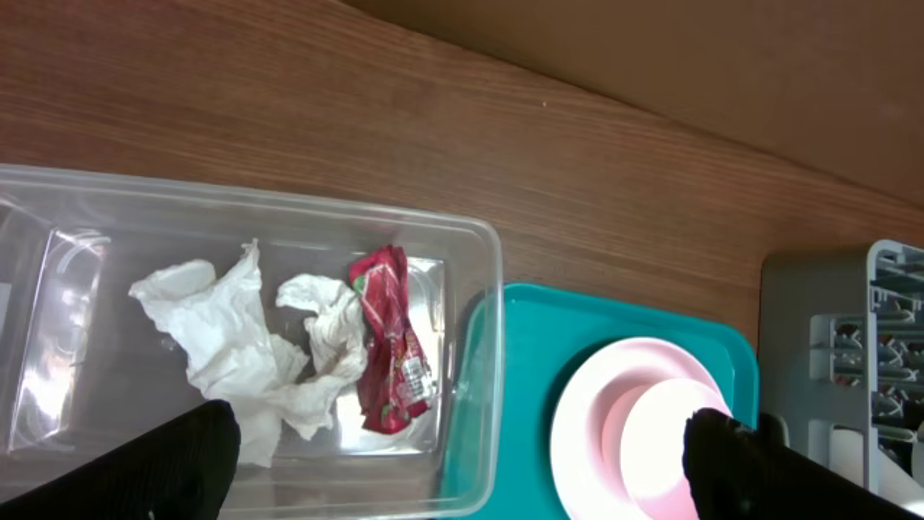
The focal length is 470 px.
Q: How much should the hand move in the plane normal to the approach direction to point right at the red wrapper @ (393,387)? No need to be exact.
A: In the gripper's frame, pointing the fingers straight at the red wrapper @ (393,387) calls for a shift of 0.05m to the left and 0.16m down.
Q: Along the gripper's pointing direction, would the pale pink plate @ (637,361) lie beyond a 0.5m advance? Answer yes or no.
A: no
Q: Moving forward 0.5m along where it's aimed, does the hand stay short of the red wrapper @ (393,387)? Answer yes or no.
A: no
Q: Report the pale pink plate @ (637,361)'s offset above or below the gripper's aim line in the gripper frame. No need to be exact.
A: The up/down offset of the pale pink plate @ (637,361) from the tool axis, in the gripper frame, is 0.20m down.
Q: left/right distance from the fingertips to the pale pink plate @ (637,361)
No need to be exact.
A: The arm's lateral step to align the jaws with the pale pink plate @ (637,361) is 0.16m to the right.
